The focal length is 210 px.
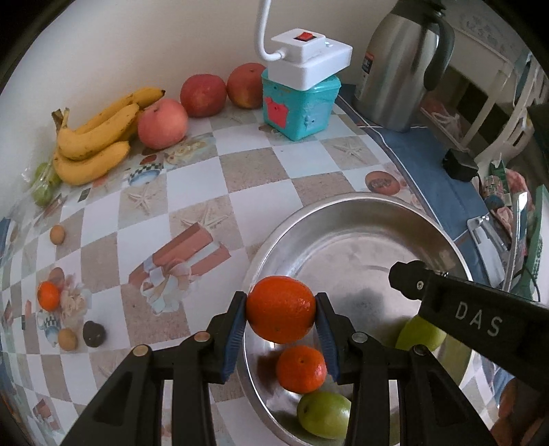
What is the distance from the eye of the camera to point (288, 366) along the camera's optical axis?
125 millimetres

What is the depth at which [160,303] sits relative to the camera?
160 millimetres

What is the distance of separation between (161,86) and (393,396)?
20.97 inches

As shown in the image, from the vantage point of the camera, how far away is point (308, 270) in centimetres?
18.0

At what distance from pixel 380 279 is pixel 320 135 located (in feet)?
0.67

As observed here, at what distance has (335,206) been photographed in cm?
17.5

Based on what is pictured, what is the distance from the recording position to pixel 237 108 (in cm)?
28.7

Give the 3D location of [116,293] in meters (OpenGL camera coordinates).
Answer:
(-0.160, -0.051, -0.158)

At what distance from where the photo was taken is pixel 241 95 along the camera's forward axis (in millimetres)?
257

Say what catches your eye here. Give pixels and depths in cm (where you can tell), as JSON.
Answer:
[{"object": "orange", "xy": [280, 308], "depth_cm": 10.1}, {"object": "teal box", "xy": [298, 102], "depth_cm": 19.6}, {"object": "kettle", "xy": [394, 69]}, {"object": "table cover", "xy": [247, 171], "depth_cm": 22.3}]

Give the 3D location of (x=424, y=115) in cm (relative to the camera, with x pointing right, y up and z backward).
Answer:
(36.2, 31.1, -35.6)

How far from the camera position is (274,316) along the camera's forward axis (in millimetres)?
100

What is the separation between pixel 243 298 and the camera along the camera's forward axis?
0.357 feet

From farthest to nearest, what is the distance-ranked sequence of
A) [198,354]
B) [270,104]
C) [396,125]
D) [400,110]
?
[396,125]
[400,110]
[270,104]
[198,354]

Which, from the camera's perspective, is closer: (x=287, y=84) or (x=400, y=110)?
(x=287, y=84)

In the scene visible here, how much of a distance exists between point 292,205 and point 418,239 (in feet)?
0.45

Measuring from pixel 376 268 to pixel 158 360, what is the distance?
0.19 meters

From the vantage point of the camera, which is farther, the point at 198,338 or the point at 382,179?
the point at 382,179
